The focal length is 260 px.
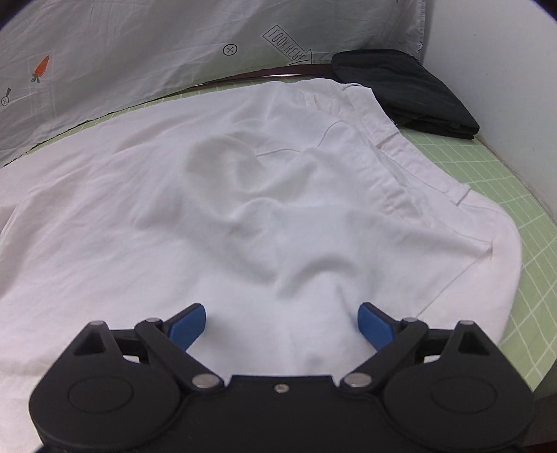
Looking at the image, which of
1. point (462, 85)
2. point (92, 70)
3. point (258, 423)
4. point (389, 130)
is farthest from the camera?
point (462, 85)

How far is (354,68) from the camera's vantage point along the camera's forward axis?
0.43m

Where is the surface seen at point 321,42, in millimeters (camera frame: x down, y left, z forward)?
(-430, -81, 440)

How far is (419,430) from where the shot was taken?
0.04 m

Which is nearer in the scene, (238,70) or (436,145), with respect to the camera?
(436,145)

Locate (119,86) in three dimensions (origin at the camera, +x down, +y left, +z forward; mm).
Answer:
(-323, 345, 392)

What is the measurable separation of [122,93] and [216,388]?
1.932 ft

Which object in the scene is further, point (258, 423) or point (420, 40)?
point (420, 40)

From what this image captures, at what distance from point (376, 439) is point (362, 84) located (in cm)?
47.6

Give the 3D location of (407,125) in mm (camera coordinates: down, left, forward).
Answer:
(-196, -209, 373)

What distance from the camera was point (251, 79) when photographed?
0.49 m

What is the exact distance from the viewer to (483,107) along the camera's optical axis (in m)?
0.37

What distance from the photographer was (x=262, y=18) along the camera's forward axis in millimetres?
359

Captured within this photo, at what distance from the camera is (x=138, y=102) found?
0.42 metres

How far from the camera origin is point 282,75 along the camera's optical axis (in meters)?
0.51

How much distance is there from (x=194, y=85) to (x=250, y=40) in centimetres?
15.6

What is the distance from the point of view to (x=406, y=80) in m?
0.41

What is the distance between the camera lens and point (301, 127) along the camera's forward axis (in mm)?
273

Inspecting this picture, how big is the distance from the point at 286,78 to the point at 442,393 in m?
0.60

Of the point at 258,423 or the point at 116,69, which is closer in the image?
the point at 258,423

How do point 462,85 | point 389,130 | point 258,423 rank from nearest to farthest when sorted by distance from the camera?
1. point 258,423
2. point 389,130
3. point 462,85

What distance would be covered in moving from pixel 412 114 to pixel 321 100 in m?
0.15

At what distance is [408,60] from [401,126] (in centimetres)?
22.7
